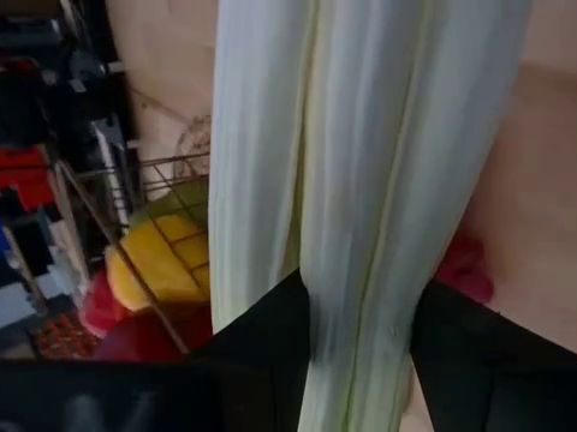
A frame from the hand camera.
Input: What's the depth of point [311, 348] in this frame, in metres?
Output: 0.095 m
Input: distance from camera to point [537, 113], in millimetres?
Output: 164 mm
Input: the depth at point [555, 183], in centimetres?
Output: 16.7 cm
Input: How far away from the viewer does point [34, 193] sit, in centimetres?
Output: 194.9 cm
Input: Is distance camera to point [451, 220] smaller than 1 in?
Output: no
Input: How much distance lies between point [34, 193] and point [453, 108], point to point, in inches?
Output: 88.2 in
